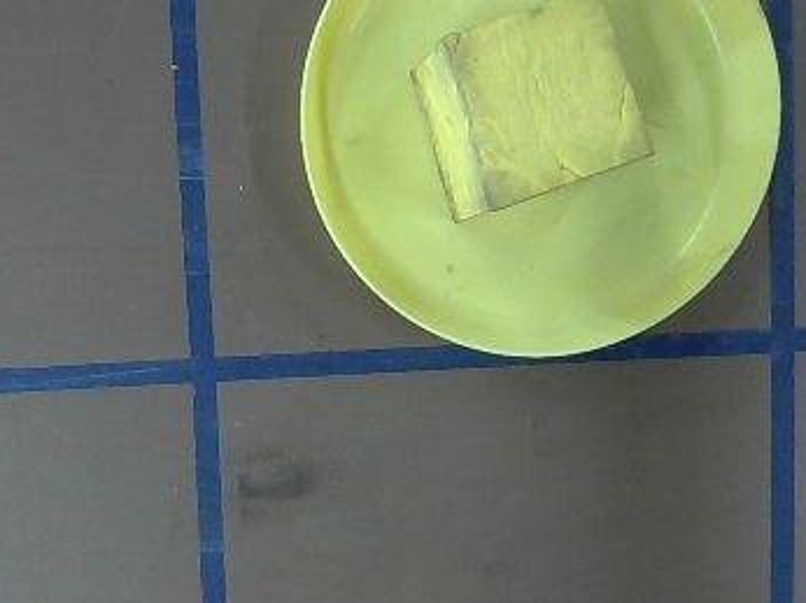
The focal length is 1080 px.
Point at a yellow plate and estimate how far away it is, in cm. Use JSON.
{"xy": [569, 271], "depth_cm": 43.4}
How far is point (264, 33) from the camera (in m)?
0.425
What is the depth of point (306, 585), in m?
0.449
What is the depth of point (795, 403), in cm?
44.5
